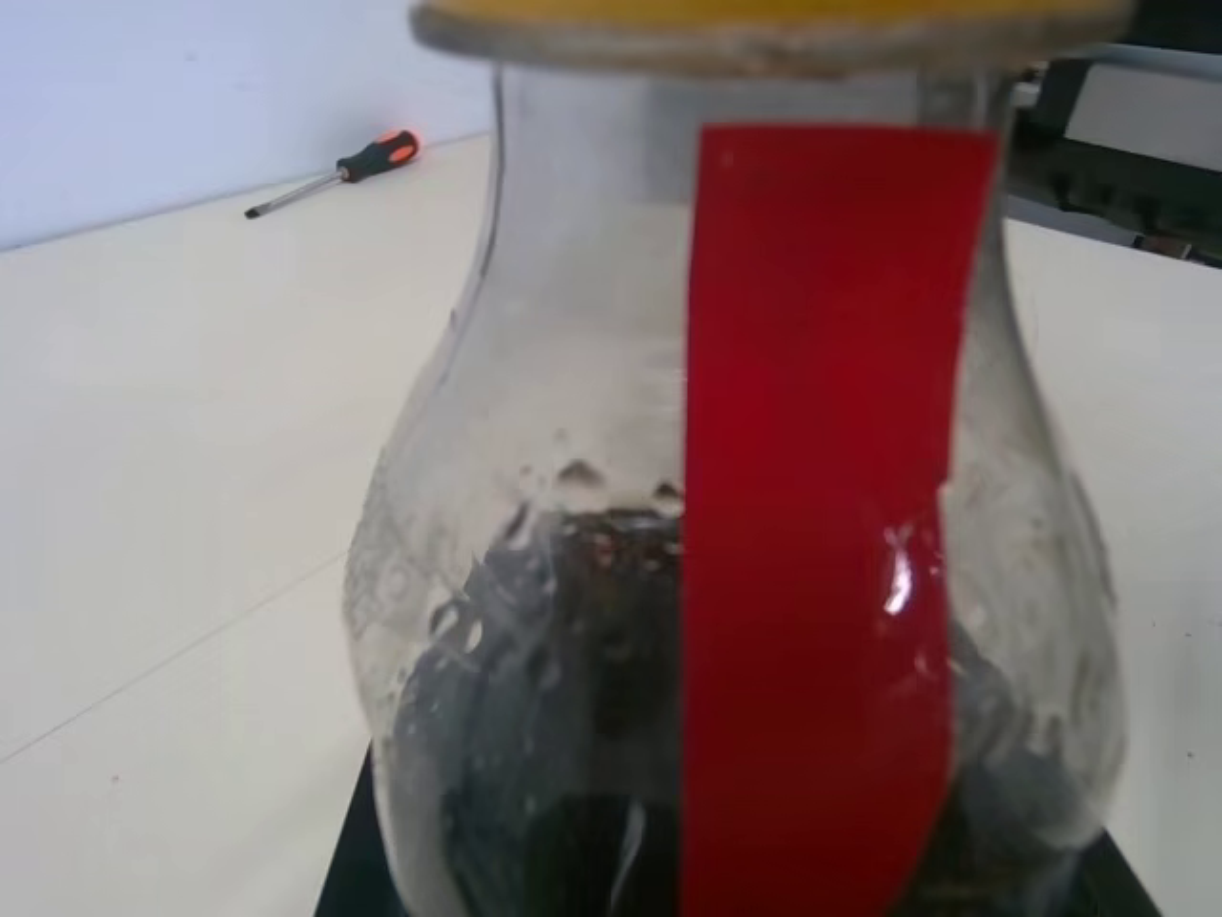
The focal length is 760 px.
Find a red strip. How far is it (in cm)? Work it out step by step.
Position in the image: (837, 234)
Edges: (686, 514), (938, 532)
Span in pixels = sqrt((938 - 686)**2 + (532 - 514)**2) = 253 px
True span ~ 2.7 cm
Distance = focal length * true span / span in pixels = 760 * 2.7 / 253 = 8.1 cm
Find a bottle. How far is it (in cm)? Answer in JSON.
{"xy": [728, 597], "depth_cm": 7.3}
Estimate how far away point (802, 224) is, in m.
0.078
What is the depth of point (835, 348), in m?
0.080
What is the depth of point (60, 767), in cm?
19.3
